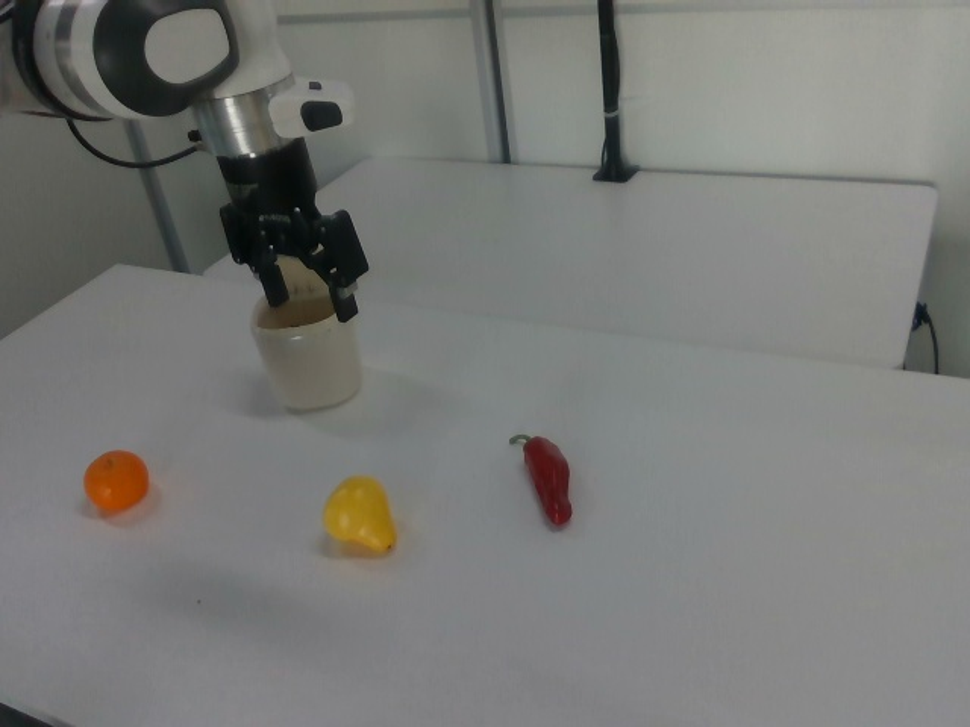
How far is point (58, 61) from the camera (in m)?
0.639
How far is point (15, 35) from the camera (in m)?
0.661
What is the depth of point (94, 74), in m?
0.624
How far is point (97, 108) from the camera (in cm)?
65.8
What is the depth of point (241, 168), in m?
0.754
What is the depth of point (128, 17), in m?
0.615
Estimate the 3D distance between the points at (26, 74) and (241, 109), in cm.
15.2
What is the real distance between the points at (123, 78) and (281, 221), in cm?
20.3
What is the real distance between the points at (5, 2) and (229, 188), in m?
0.208
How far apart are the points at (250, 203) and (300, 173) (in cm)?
4.9
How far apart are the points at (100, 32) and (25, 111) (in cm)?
12.7
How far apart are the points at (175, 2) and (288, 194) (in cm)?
18.1
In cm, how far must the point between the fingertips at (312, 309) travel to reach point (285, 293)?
4.4
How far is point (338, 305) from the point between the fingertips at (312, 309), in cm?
5.4
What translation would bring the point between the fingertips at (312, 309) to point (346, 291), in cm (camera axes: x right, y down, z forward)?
3.9, -1.3, -4.9
